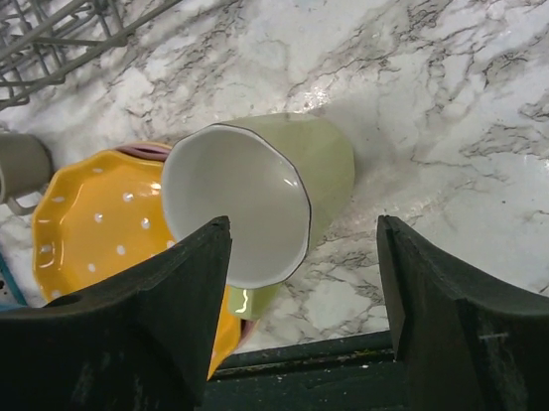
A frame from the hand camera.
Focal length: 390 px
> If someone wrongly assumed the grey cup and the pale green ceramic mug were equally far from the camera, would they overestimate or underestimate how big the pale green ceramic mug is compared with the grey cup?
Overestimate.
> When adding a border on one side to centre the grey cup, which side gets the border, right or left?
Left.
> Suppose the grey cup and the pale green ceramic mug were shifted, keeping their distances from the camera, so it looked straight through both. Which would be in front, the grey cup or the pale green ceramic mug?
The pale green ceramic mug.
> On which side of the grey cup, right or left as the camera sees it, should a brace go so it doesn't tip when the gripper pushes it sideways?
Left.
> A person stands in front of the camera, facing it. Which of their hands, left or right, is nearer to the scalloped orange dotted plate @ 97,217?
Right.
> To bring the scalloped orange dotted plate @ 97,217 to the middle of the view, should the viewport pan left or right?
Left.
